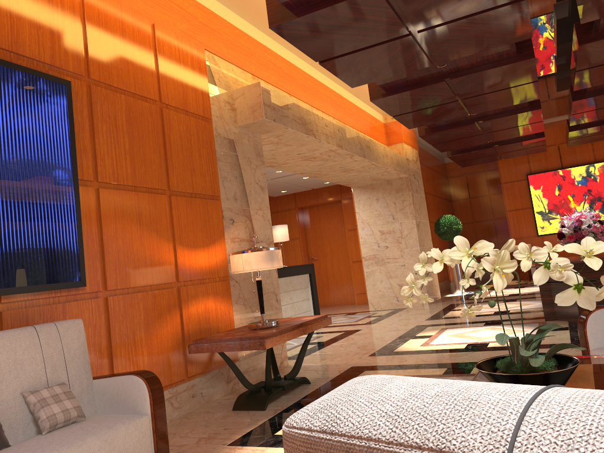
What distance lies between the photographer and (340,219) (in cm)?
1368

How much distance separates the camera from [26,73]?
340 centimetres

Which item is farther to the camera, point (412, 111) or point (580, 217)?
point (412, 111)

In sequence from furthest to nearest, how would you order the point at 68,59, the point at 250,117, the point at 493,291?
the point at 493,291, the point at 250,117, the point at 68,59

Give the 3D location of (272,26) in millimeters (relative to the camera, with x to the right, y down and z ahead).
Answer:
(-273, -1638, 4790)

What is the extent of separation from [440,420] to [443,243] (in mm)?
15323

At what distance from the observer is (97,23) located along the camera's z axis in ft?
13.5

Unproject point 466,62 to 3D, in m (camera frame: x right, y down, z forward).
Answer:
(2.09, -1.81, 6.63)

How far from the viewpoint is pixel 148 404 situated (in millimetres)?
2965

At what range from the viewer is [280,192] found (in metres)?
12.5

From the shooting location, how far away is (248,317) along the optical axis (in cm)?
541

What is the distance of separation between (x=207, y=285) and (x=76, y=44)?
2295mm

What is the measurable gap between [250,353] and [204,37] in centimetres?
333

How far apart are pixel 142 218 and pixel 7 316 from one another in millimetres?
1338

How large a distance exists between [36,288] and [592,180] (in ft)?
46.4

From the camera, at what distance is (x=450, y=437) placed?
320 mm

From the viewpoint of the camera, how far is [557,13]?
291 inches

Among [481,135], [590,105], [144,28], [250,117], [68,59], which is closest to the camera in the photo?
[68,59]

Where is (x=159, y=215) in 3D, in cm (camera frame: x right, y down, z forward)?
(-120, 8, 439)

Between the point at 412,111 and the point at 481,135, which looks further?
the point at 481,135

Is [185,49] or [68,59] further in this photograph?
[185,49]

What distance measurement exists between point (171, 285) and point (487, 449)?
4320mm

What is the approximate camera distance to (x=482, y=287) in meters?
1.65
